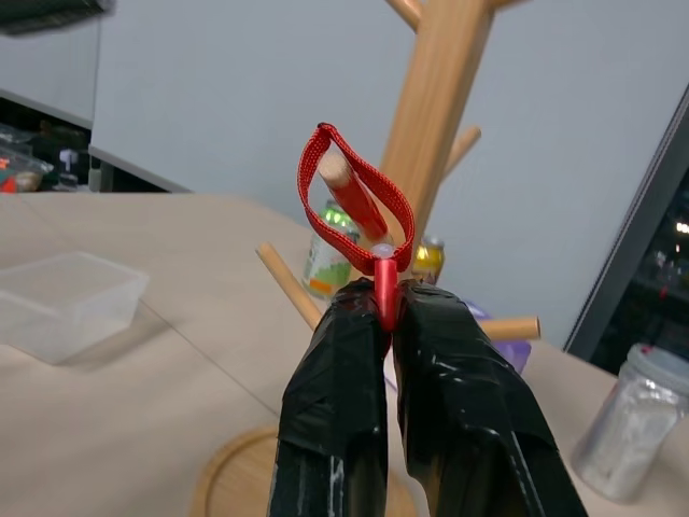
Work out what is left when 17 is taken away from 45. Twenty-eight
Which of these two is further from the camera: pixel x=355, y=166, pixel x=130, y=290? Pixel x=130, y=290.
farther from camera: the red keychain at x=355, y=204 or pixel x=283, y=413? The red keychain at x=355, y=204.
Depth-wise, which is further back, pixel x=45, y=335 or pixel x=351, y=199? Pixel x=45, y=335.
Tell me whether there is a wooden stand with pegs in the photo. Yes, there is a wooden stand with pegs.
Is it the case that pixel x=290, y=455 lies farther from the camera than pixel x=629, y=381? (Y/N) N.
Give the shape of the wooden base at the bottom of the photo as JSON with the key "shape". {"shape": "round"}
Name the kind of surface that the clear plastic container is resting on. A beige tabletop
